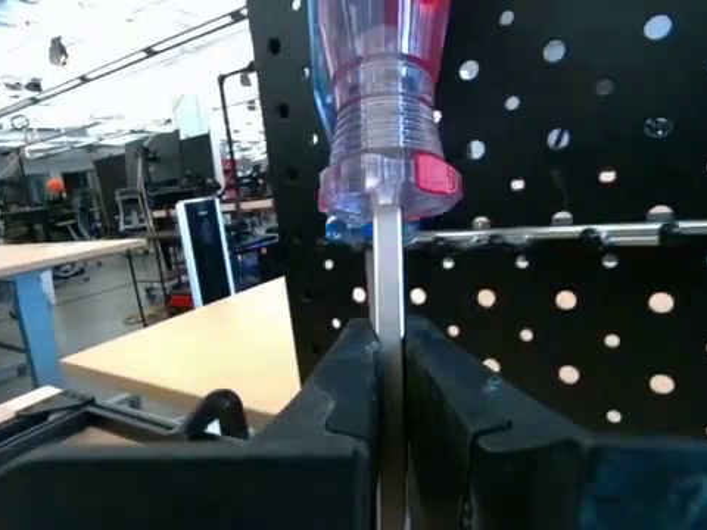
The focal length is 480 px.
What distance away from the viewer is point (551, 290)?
156 millimetres

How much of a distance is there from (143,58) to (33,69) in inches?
43.72

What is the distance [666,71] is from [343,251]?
0.12 meters

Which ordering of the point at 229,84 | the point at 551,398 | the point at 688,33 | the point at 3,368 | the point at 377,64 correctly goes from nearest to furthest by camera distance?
1. the point at 377,64
2. the point at 688,33
3. the point at 551,398
4. the point at 3,368
5. the point at 229,84

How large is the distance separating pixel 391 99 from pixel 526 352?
10.7 cm

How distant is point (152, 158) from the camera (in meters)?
3.87

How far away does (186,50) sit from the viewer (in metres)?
4.27

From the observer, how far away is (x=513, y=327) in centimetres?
16.4

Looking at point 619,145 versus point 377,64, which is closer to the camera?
point 377,64

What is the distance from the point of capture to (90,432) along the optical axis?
0.49m

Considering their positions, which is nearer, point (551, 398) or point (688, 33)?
point (688, 33)

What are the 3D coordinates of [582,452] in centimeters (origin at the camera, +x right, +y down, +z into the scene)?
(1.8, 1.5, 3.8)

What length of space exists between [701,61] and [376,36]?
8.7 centimetres

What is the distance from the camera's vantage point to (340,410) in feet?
0.21

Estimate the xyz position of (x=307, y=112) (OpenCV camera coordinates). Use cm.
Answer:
(-1.8, -5.9, 18.4)

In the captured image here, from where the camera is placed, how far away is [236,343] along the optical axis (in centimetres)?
73.2

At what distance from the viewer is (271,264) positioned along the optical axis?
3233 mm
